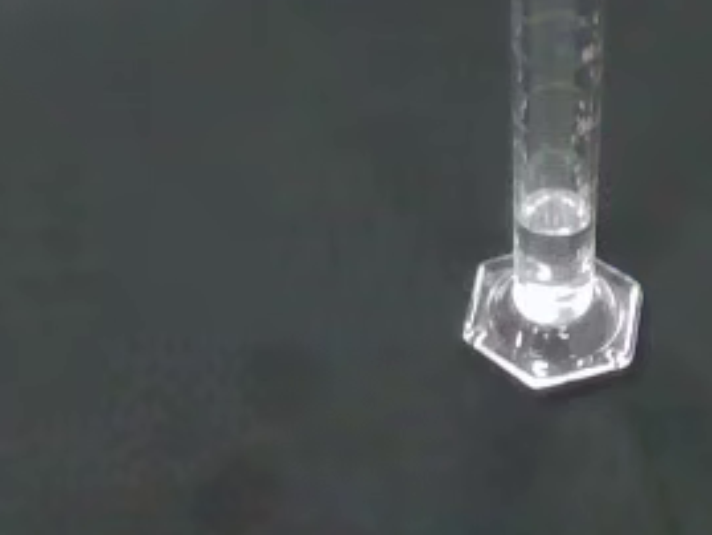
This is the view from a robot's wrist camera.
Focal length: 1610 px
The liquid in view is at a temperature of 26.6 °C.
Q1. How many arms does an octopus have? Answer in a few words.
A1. It has eight arms.

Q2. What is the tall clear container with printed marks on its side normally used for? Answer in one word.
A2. Measuring

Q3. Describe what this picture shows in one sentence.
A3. A clear graduated cylinder with a six-sided base stands on a dark surface with a little clear liquid in the bottom.

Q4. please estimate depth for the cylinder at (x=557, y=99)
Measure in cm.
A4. 47.2 cm

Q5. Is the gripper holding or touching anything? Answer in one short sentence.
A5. No gripper is visible in the photo, and nothing is seen being held.

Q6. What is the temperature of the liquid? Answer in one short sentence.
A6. The liquid is at 26.6 °C.

